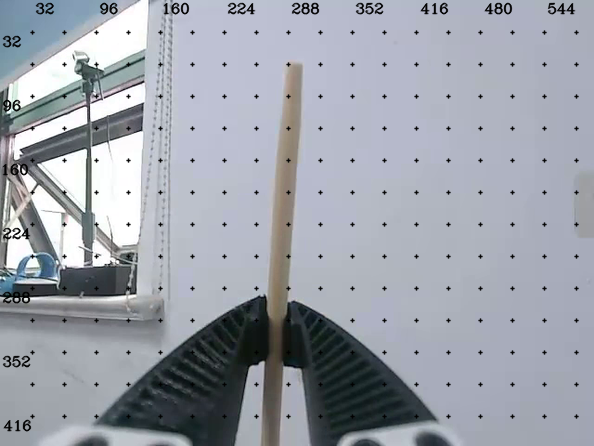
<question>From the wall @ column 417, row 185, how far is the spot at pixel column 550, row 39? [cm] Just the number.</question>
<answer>16.7</answer>
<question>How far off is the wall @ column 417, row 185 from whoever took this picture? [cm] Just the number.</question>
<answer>42.0</answer>
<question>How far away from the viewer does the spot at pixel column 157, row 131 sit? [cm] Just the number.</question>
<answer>63.7</answer>
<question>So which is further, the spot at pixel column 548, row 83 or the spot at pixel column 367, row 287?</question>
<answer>spot at pixel column 367, row 287</answer>
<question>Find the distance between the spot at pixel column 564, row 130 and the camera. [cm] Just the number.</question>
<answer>35.7</answer>
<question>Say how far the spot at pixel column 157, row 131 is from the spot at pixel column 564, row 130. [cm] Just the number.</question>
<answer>53.0</answer>
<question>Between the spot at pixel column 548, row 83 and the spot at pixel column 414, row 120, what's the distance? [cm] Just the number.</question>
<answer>11.8</answer>
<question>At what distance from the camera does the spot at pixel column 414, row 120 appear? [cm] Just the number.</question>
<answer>42.6</answer>
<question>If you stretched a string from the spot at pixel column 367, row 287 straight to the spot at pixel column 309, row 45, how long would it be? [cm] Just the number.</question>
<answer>29.0</answer>
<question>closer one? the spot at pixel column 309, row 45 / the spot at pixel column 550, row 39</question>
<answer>spot at pixel column 550, row 39</answer>
